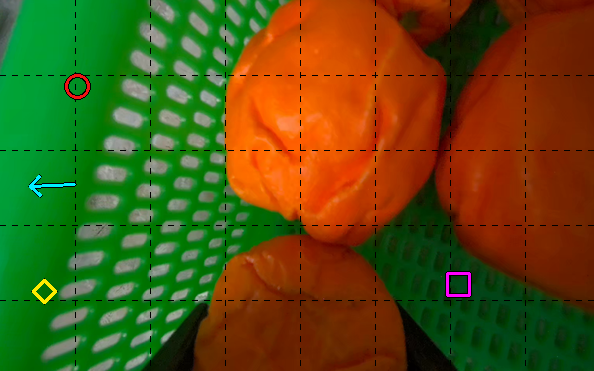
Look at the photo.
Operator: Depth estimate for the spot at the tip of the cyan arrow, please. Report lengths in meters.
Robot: 0.062 meters
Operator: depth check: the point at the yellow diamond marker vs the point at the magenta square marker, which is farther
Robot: the point at the magenta square marker
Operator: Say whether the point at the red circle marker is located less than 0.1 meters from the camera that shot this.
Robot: yes
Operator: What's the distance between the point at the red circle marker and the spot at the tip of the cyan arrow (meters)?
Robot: 0.025 meters
